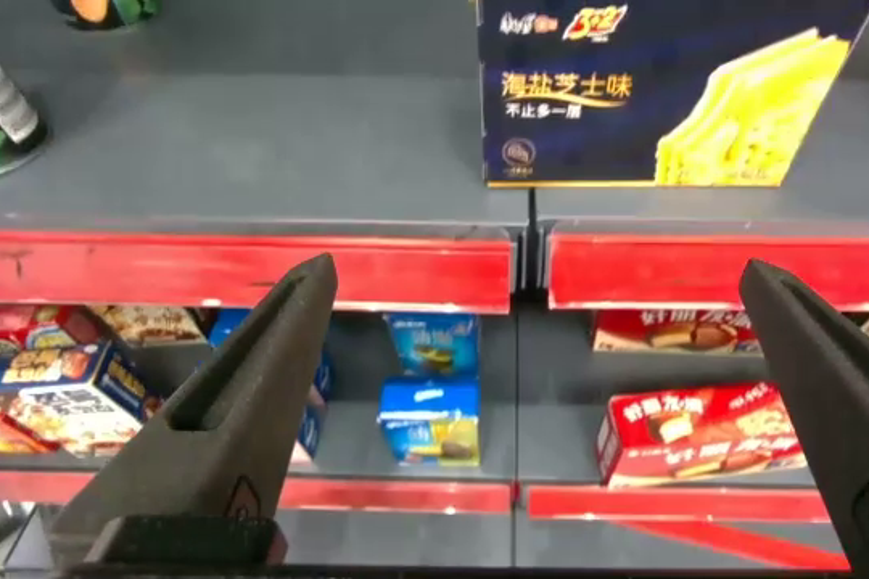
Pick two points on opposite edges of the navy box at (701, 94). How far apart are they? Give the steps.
Real span ≈ 15.5 cm
Endpoints: (480, 94), (826, 94)
Span in the image = 826 - 480 = 346 px
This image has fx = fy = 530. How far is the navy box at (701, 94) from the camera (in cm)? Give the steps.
Depth = focal length * real span / span in the image = 530 * 15.5 / 346 = 23.7 cm
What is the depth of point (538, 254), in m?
0.27
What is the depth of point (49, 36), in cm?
39.3
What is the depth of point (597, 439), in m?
0.60
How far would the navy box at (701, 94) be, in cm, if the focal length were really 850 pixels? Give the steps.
Depth = focal length * real span / span in the image = 850 * 15.5 / 346 = 38.1 cm
